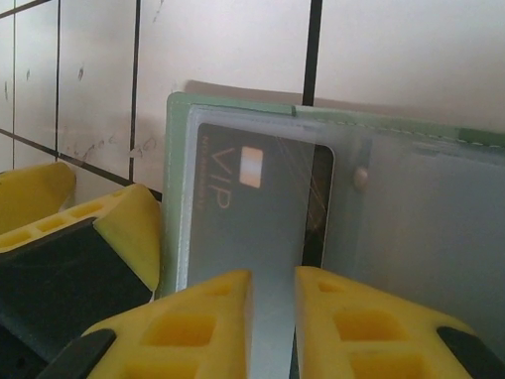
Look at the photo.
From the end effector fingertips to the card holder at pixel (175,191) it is 0.06 m.
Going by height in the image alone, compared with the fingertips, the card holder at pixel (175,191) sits higher.
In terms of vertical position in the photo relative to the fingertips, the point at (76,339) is further down.
